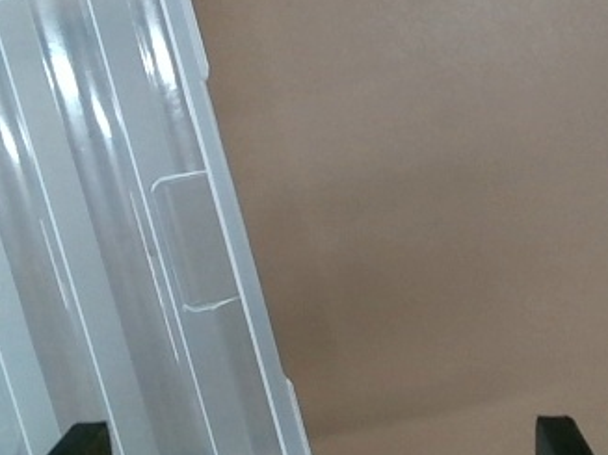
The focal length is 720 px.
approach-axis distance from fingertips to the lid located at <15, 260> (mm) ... 338
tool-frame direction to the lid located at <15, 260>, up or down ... down
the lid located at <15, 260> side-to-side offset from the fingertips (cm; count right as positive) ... -24
